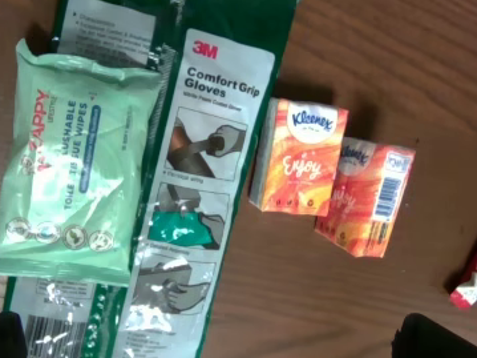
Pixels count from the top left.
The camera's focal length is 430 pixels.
Sweeping your eyes across the image from right to left, which do you reach first, the barcode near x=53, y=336 or the green glove pack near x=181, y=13?

the green glove pack

Suppose the right side of the image were blacked out. Would the barcode be hidden?

no

